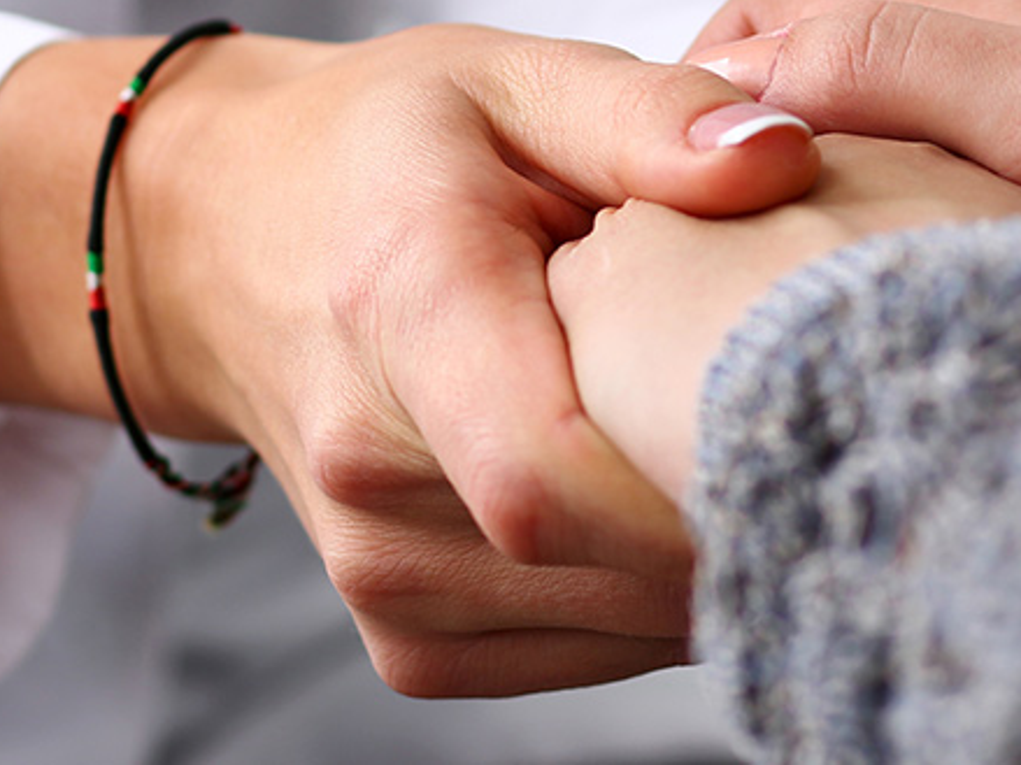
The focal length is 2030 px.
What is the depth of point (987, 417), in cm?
16.8
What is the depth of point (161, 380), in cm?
29.9
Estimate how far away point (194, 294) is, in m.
0.28
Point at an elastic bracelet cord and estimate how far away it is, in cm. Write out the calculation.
Position in the image: (152, 459)
Endpoints: (138, 73), (212, 528)
Apparent size = sqrt((212 - 138)^2 + (528 - 73)^2) = 461 px
Real size: about 7.0 cm
Depth = focal length * real size / apparent size = 2030 * 7.0 / 461 = 30.8 cm
